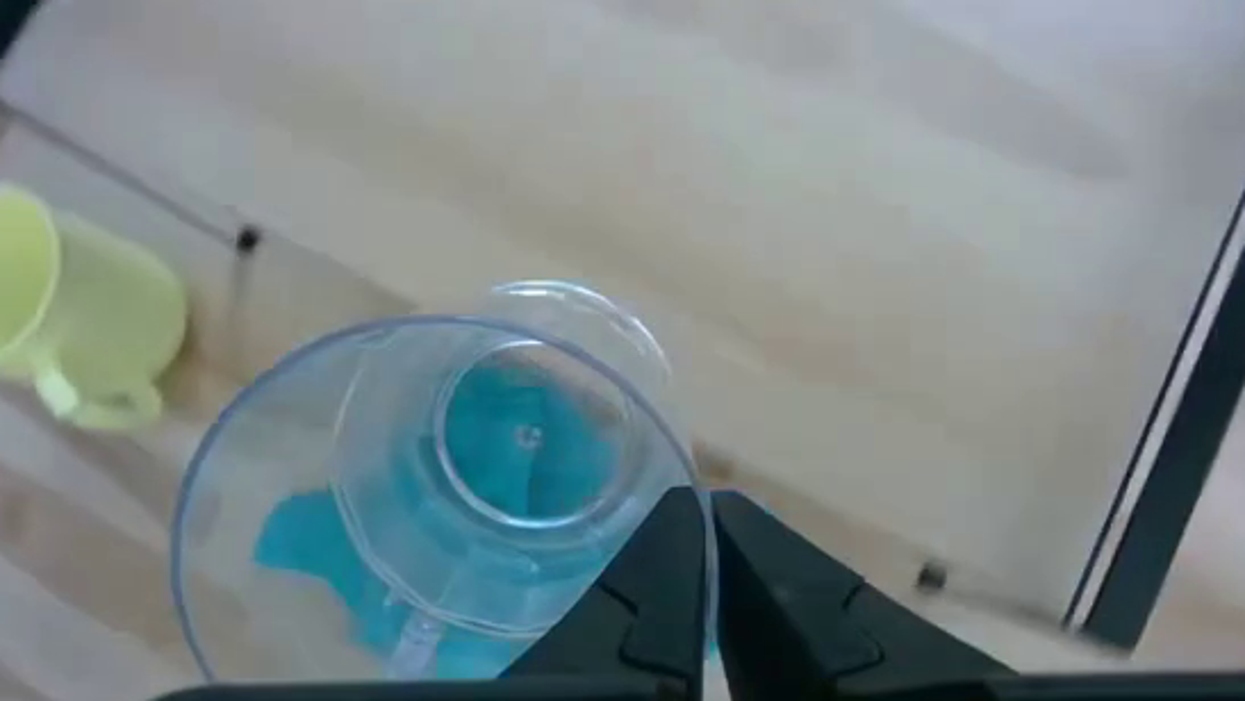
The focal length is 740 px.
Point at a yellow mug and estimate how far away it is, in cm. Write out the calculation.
Location: (55, 303)
Edge pixels: (18, 379), (78, 219)
Size in pixels = √((78 − 18)² + (379 − 219)²) = 171 px
Real size ≈ 8.1 cm
Depth = focal length × real size ÷ size in pixels = 740 × 8.1 ÷ 171 = 35.1 cm
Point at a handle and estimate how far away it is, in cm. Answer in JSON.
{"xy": [126, 408], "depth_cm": 38.3}
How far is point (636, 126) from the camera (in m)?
0.23
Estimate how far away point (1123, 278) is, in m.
0.20
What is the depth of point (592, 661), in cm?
6.0
